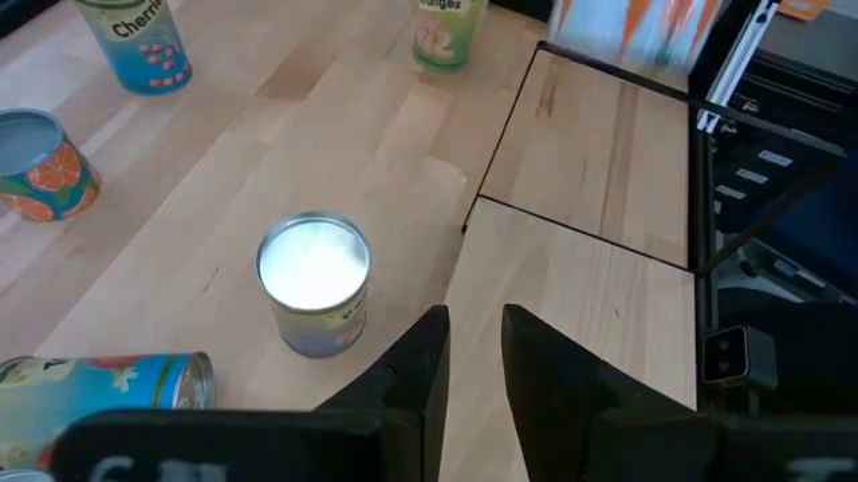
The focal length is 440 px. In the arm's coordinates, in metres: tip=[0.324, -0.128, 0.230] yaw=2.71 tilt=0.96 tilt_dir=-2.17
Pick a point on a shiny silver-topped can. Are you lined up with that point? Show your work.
Shiny silver-topped can: pixel (314, 255)
Spot straight below the gripper: (370, 455)
Offset right in the picture ≈ -0.052 m
Offset up in the picture ≈ 0.096 m
Picture right, in the arm's axes = (cos(yaw), sin(yaw)) = (cos(2.71), sin(2.71)) = (-0.908, 0.418)
Picture up, in the arm's axes = (-sin(yaw), cos(yaw)) = (-0.418, -0.908)
Move = offset right * picture right + offset up * picture up = -0.052 * (-0.908, 0.418) + 0.096 * (-0.418, -0.908) = (0.007, -0.109) m
New position = tip + move = (0.324, -0.128) + (0.007, -0.109) = (0.331, -0.237) m
Distance to move = sqrt(0.007^2 + (-0.109)^2) = 0.109 m
Lined up (within 0.02 m)? 0.109 >= 0.02, so no
